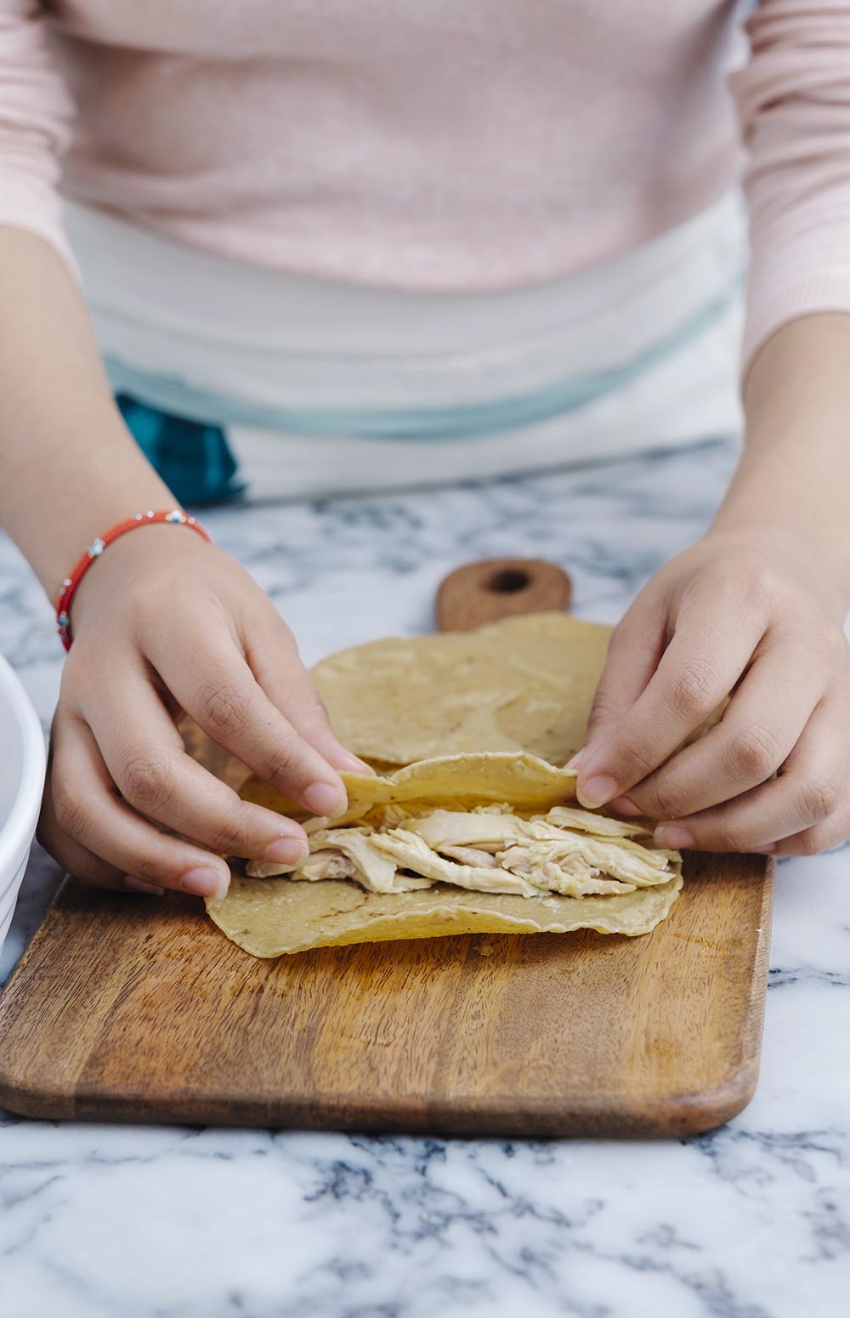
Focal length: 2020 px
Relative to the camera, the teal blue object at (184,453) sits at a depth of 91.8 cm.
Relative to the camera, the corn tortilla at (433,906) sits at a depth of 62.0 cm.
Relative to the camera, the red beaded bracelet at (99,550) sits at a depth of 68.2 cm.
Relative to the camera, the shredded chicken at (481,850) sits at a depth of 64.3 cm.
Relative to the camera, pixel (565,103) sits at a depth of 82.4 cm.
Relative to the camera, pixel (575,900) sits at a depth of 62.7 cm.
